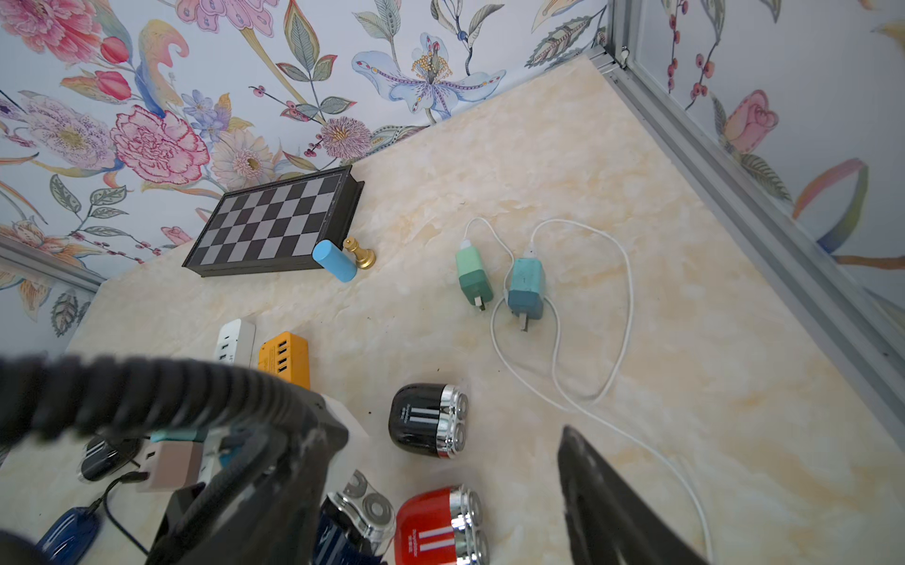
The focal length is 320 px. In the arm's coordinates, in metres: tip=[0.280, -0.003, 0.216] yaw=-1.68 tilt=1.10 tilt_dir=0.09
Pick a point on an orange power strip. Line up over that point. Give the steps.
Orange power strip: pixel (281, 358)
Spot straight below the gripper: (536, 483)
Error right in the picture ≈ -0.279 m
Error up in the picture ≈ 0.120 m
Picture right, in the arm's axes = (cos(yaw), sin(yaw)) = (cos(-1.68), sin(-1.68)) = (-0.109, -0.994)
Picture up, in the arm's axes = (-sin(yaw), cos(yaw)) = (0.994, -0.109)
Move = error right * picture right + error up * picture up = -0.279 * (-0.109, -0.994) + 0.120 * (0.994, -0.109) = (0.150, 0.264) m
Target = tip + move = (0.280, -0.003) + (0.150, 0.264) = (0.430, 0.261) m
Distance to move = sqrt(0.150^2 + 0.264^2) = 0.304 m
Lined up to begin with (within 0.02 m)? 0.304 >= 0.02, so no
